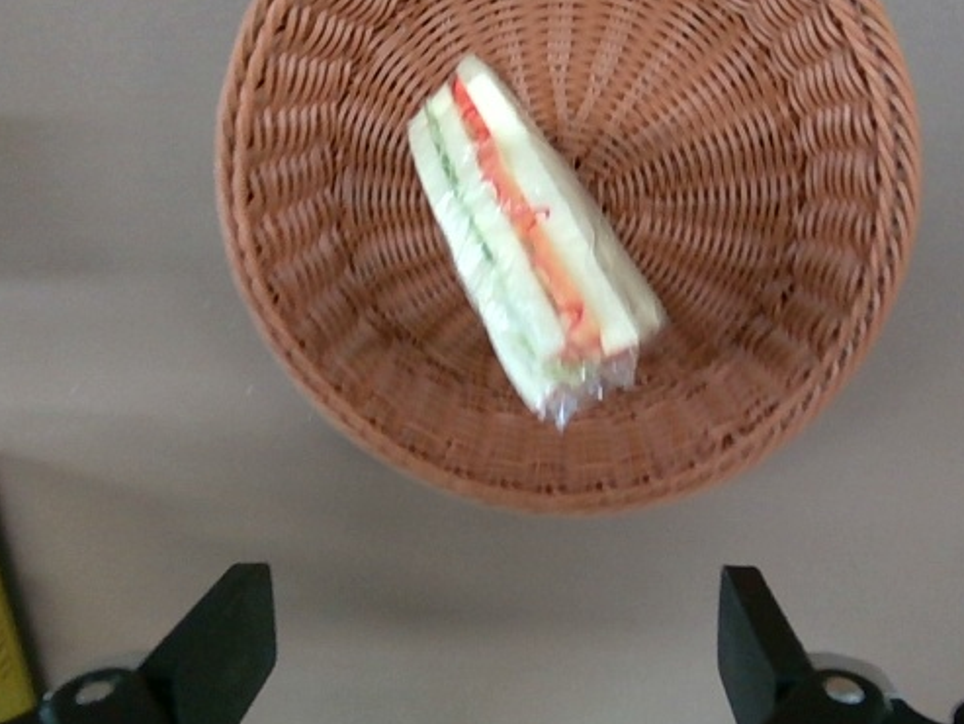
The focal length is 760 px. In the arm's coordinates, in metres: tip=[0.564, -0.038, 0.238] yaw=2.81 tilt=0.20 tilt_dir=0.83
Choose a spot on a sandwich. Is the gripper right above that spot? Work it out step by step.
Sandwich: pixel (528, 239)
Spot straight below the gripper: (546, 376)
Gap right in the picture ~ -0.009 m
Gap up in the picture ~ 0.041 m
Picture right, in the arm's axes = (cos(yaw), sin(yaw)) = (cos(2.81), sin(2.81)) = (-0.946, 0.326)
Picture up, in the arm's axes = (-sin(yaw), cos(yaw)) = (-0.326, -0.946)
Move = gap right * picture right + gap up * picture up = -0.009 * (-0.946, 0.326) + 0.041 * (-0.326, -0.946) = (-0.005, -0.042) m
Target = tip + move = (0.564, -0.038) + (-0.005, -0.042) = (0.559, -0.080) m
Distance to move = sqrt((-0.005)**2 + (-0.042)**2) = 0.042 m
Lined up (within 0.02 m)? 0.042 >= 0.02, so no
